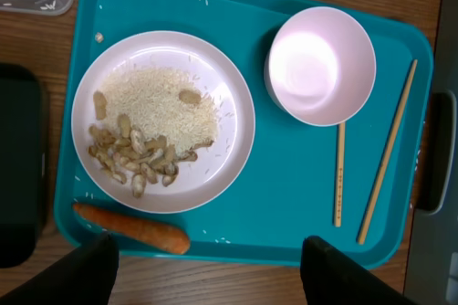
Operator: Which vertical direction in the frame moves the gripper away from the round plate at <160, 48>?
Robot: down
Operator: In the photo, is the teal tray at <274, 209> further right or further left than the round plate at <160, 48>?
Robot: right
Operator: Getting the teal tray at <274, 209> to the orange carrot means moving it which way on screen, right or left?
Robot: left
